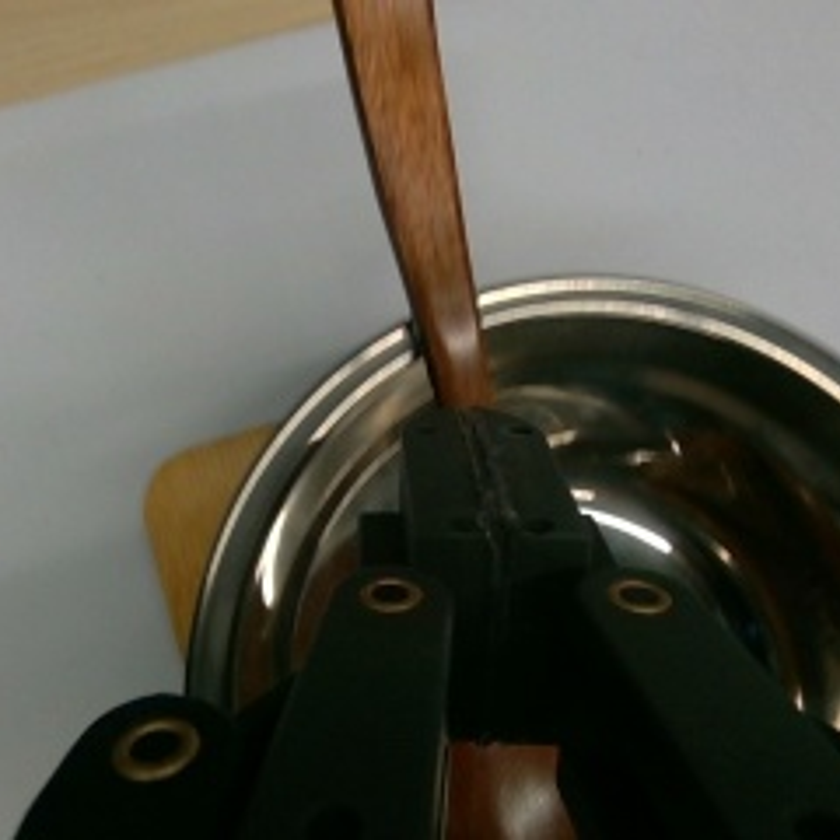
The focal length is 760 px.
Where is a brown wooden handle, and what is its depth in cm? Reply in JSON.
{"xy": [411, 138], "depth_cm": 9.9}
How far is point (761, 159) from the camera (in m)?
0.215
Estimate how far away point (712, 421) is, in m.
0.147
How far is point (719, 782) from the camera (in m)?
0.050
